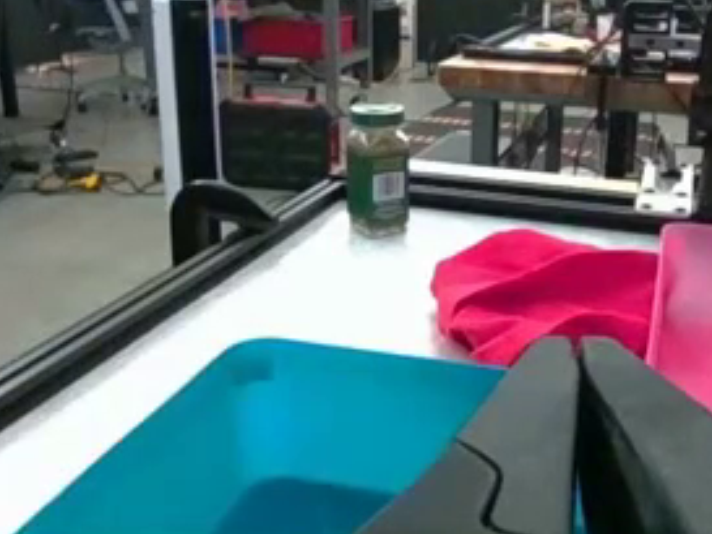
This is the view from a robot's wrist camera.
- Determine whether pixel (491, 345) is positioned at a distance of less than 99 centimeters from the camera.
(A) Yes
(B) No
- A
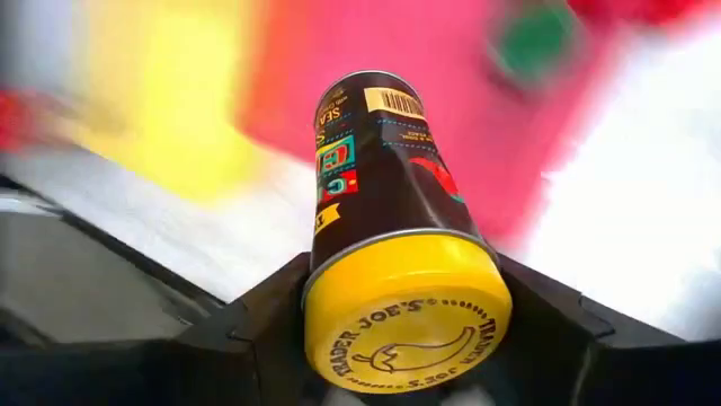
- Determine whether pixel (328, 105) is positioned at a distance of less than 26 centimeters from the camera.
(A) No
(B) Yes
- B
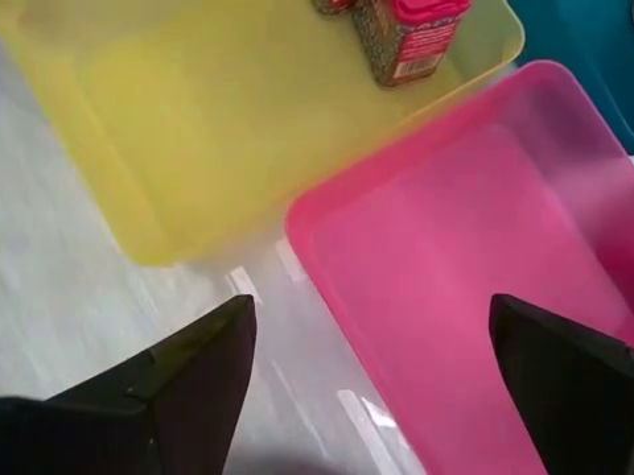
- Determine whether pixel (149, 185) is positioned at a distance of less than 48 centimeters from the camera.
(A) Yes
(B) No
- A
